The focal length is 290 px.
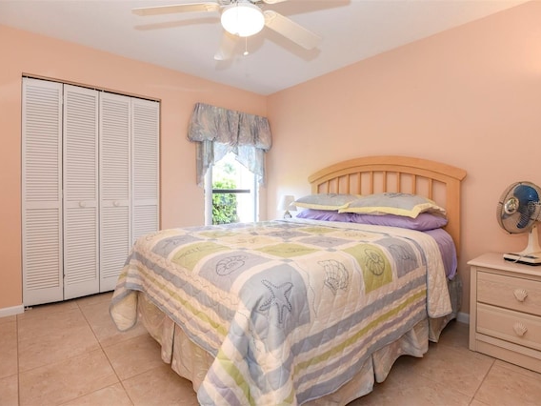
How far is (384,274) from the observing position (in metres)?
1.57

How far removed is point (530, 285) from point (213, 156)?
126 inches

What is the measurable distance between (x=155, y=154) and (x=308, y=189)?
6.36ft

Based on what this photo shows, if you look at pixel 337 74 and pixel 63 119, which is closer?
pixel 63 119

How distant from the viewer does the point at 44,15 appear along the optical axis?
2.32 metres

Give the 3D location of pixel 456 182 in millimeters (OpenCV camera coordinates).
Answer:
(1587, -175, 2536)

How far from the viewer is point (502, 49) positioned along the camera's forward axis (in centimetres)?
235

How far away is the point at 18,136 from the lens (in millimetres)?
2507

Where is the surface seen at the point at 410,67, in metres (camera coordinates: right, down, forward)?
(1.34, -1.31, 2.85)

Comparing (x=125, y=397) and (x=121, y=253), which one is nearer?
(x=125, y=397)

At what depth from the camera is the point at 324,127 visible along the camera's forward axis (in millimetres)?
3638

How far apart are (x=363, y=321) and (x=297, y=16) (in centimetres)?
231

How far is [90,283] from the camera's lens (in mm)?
2915

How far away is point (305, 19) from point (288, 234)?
5.83ft

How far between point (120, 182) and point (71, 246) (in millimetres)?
788

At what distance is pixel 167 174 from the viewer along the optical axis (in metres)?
3.43

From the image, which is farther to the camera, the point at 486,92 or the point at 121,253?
the point at 121,253

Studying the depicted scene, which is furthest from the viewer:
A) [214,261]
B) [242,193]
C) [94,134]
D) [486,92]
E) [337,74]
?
[242,193]

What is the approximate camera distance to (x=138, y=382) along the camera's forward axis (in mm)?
1643

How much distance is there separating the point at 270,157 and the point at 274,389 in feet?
11.9

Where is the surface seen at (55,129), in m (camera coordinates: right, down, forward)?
(-2.04, -0.70, 2.69)

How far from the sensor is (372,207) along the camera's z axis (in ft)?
8.36

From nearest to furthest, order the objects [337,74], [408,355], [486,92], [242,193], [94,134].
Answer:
[408,355]
[486,92]
[94,134]
[337,74]
[242,193]
